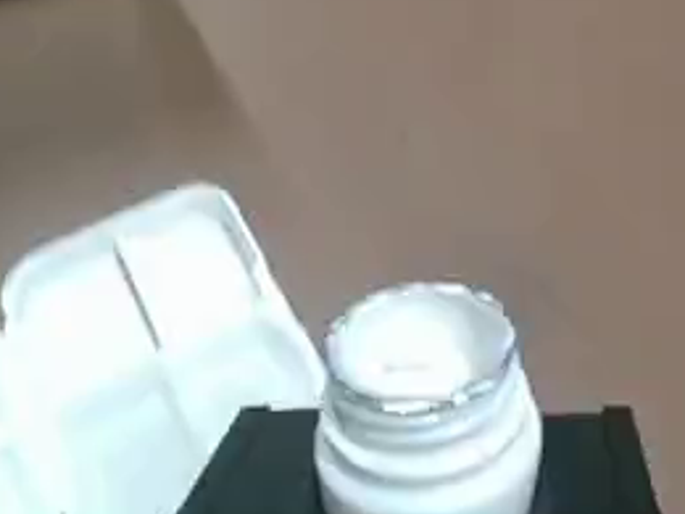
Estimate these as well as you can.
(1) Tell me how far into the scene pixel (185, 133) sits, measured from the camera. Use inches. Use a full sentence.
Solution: In this image, the depth of pixel (185, 133) is roughly 15 inches.
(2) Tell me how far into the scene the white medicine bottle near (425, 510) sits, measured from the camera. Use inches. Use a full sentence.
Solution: In this image, the depth of the white medicine bottle near (425, 510) is roughly 5 inches.
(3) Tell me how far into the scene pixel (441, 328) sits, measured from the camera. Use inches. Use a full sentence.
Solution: In this image, the depth of pixel (441, 328) is roughly 5 inches.
